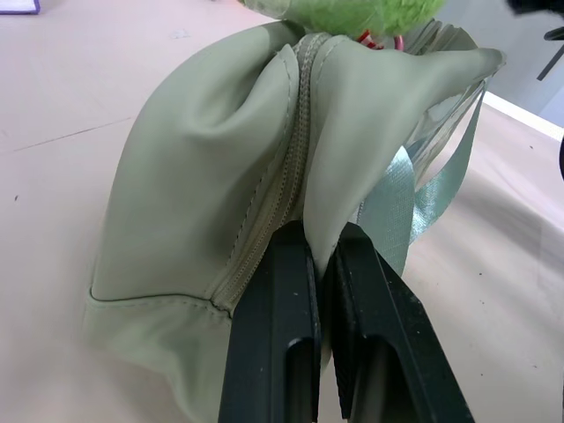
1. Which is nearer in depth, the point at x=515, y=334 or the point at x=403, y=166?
The point at x=403, y=166
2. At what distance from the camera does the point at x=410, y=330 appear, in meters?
0.060 metres
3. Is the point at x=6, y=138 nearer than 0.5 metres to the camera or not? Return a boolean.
True
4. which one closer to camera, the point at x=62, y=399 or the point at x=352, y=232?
The point at x=352, y=232
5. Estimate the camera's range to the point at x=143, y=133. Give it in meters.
0.088 metres
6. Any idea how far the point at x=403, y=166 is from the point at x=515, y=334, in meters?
0.196 metres
